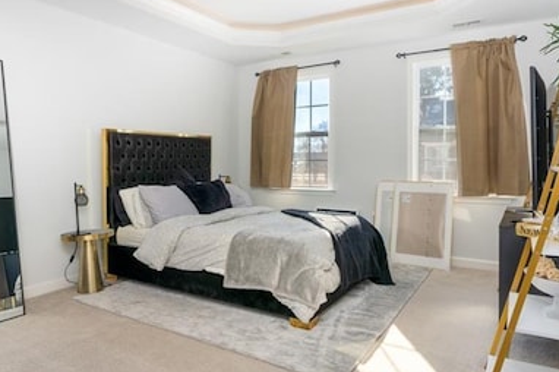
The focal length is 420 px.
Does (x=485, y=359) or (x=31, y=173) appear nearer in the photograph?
(x=485, y=359)

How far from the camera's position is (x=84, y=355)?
2.42 m

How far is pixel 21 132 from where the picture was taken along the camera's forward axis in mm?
3283

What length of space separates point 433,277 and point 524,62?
7.58 ft

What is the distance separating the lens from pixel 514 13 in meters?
4.11

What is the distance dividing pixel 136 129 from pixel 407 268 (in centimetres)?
319

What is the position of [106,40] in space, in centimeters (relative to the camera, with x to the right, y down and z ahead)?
(-173, -145, 399)

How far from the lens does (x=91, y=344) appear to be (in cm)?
256

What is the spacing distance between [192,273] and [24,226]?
1.47m

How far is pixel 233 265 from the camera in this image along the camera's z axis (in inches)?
125

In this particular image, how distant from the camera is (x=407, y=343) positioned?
2781 millimetres

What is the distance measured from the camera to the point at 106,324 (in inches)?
114

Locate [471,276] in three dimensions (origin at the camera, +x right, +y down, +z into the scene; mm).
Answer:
(1841, 867, 4387)

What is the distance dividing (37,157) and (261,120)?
117 inches

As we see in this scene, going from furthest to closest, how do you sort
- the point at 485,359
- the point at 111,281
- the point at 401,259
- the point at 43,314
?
the point at 401,259
the point at 111,281
the point at 43,314
the point at 485,359

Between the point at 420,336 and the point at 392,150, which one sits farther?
the point at 392,150

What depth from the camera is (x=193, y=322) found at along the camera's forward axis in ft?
9.70

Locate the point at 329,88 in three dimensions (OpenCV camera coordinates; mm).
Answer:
(607, -1230, 5381)

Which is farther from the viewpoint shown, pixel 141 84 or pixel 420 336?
pixel 141 84

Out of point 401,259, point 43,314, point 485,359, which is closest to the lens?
point 485,359

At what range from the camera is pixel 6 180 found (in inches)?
122

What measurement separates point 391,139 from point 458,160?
0.74 metres

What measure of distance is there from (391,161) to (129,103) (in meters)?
3.01
